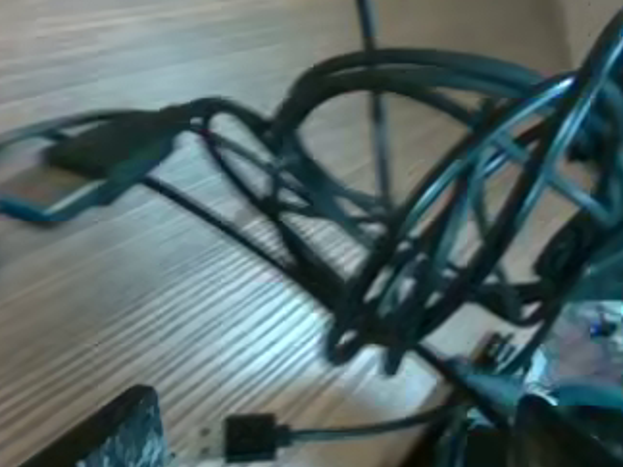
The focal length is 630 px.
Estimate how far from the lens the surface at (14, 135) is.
27.5 centimetres

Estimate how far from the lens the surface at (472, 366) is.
57.6 centimetres

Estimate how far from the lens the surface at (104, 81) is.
30.7 centimetres

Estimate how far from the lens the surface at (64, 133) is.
29.1 centimetres

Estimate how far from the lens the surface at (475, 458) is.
48.0 centimetres

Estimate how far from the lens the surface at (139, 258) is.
32.0 centimetres

